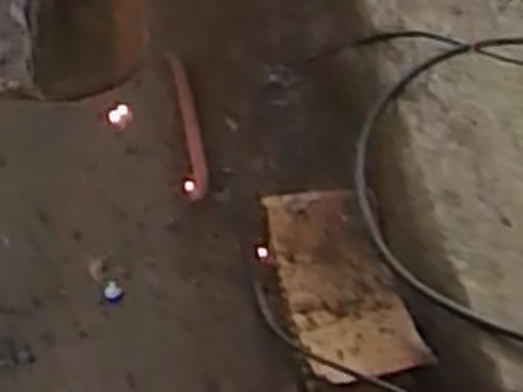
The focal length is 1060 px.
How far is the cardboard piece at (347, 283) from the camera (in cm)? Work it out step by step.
Edges: (287, 193), (380, 376)
Real size ≈ 14.6 cm
Size in pixels = √((380 − 287)² + (376 − 193)²) = 205 px
Depth = focal length × real size ÷ size in pixels = 1060 × 14.6 ÷ 205 = 75.5 cm
